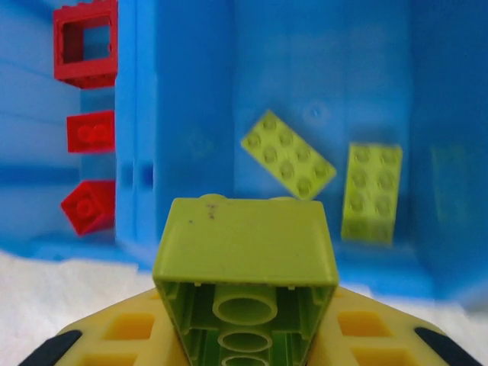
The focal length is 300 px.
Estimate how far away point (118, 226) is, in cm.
14.1
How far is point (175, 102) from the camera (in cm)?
15.0
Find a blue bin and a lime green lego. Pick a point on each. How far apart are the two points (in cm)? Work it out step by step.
Blue bin: pixel (386, 72), depth ~ 20.7 cm
Lime green lego: pixel (271, 142), depth ~ 21.0 cm
Gap in the image plane ~ 9.4 cm
Depth gap = 21.0 - 20.7 = 0.3 cm
Total distance = sqrt(gap in the image plane**2 + depth gap**2) = sqrt(9.4**2 + 0.3**2) = 9.4 cm
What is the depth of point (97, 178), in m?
0.28
